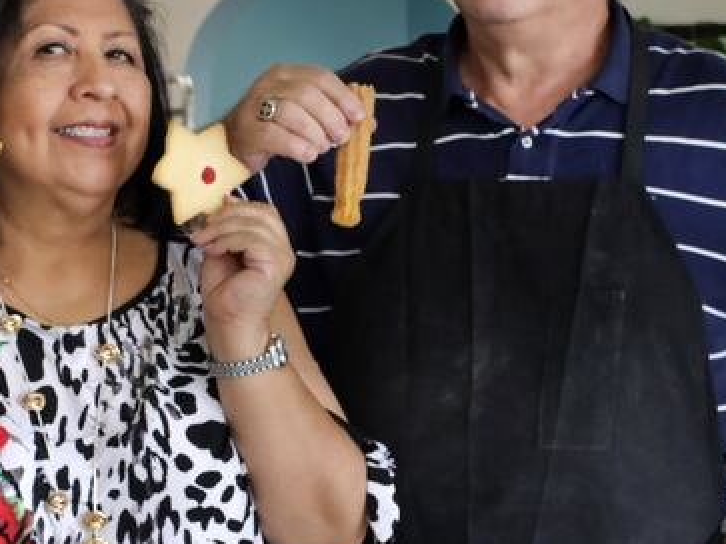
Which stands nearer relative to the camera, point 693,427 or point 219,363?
point 219,363

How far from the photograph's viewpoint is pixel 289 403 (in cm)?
169

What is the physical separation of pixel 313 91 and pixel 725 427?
0.63 metres

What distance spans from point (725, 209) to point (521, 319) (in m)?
0.25

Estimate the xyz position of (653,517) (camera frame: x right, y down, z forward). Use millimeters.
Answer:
(301, 255, 1997)

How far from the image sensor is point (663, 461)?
2005 millimetres

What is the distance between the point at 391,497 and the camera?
5.94 feet

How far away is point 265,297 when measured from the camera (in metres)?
1.67

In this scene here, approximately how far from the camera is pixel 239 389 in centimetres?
168

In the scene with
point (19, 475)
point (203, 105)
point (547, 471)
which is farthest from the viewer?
point (203, 105)

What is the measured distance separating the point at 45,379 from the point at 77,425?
0.05 m

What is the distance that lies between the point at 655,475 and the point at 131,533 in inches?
23.8

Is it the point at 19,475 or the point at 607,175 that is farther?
the point at 607,175

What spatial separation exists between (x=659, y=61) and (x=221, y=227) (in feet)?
2.20

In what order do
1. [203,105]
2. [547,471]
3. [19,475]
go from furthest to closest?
[203,105]
[547,471]
[19,475]

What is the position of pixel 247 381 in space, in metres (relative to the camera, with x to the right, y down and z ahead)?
(-0.10, 0.10, 1.68)

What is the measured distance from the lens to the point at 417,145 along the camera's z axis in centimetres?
213

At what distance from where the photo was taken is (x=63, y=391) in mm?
1701

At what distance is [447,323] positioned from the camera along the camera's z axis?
2027 mm

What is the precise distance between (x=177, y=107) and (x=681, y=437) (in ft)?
18.1

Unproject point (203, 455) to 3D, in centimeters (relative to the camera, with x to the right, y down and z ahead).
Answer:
(-14, 16, 170)

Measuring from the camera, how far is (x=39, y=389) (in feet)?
5.55

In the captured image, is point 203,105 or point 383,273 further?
point 203,105
